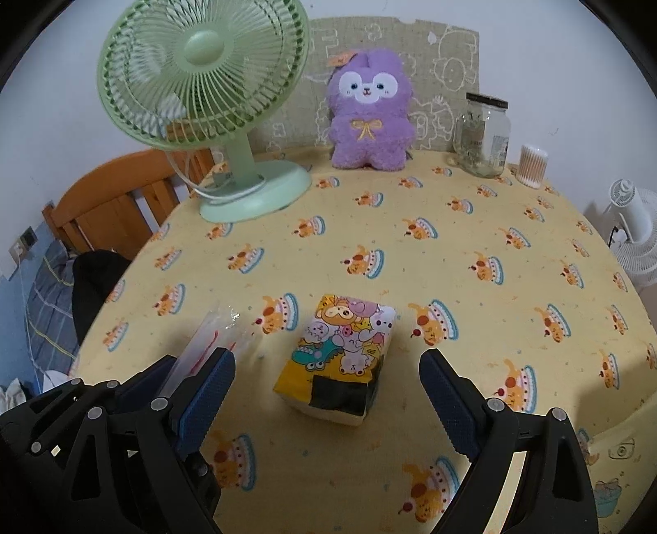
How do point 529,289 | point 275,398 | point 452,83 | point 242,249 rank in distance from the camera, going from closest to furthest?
point 275,398 → point 529,289 → point 242,249 → point 452,83

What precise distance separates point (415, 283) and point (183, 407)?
0.593 ft

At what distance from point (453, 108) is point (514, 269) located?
1.168 feet

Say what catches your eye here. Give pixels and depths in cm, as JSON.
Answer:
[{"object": "tissue pack", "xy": [341, 357], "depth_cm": 13.4}, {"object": "tablecloth", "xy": [452, 255], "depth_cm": 21.4}]

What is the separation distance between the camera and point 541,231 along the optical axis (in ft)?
0.740

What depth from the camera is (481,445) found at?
2.17 inches

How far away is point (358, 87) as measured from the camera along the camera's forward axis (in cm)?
29.2

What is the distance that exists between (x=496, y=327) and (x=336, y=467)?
5.76 inches

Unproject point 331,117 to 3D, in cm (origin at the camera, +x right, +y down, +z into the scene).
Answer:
(0.9, -30.8, 39.8)

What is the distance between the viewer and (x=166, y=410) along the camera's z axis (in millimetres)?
64

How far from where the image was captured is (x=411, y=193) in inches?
11.77

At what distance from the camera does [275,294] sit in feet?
0.676

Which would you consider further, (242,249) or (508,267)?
(242,249)

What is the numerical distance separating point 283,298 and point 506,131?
0.408 meters

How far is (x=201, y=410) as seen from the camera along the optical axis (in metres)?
0.075

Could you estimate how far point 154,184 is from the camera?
1.583 ft

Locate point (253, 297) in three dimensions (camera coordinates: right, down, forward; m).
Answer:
(-0.062, 0.012, 0.206)

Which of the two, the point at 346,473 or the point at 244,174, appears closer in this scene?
the point at 346,473
